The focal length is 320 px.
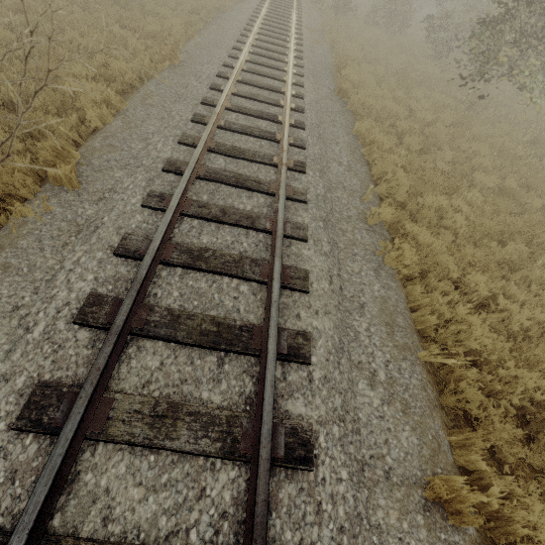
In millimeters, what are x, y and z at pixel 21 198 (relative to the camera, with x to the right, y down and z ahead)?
(-3723, -1097, 4584)

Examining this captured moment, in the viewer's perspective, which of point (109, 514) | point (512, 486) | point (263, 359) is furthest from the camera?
point (512, 486)

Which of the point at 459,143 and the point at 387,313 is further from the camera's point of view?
the point at 459,143

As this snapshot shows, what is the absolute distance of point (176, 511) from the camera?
96.4 inches

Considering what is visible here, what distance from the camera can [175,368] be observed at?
3.15 metres

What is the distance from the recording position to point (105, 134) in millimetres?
5828

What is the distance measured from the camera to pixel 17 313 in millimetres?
3276

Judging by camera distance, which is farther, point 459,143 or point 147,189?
point 459,143

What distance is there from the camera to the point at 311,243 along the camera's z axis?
4868 millimetres

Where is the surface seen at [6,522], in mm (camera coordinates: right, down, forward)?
(-1838, 1724, 2192)

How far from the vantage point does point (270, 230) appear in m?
4.75

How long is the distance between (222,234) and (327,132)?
16.9 ft

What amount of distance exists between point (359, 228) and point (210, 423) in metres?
4.10

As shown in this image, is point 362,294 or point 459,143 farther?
point 459,143

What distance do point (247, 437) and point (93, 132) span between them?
6540mm

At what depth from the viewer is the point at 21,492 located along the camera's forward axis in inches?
90.8

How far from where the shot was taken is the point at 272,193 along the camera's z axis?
5.39 metres

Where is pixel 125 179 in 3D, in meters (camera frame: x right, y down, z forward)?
(-2.37, -1.49, 5.00)

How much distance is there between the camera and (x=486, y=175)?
28.6 feet

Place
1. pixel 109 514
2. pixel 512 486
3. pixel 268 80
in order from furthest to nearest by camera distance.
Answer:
1. pixel 268 80
2. pixel 512 486
3. pixel 109 514

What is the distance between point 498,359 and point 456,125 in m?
9.94

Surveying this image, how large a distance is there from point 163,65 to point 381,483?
10.1m

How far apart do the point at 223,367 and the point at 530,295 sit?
558 centimetres
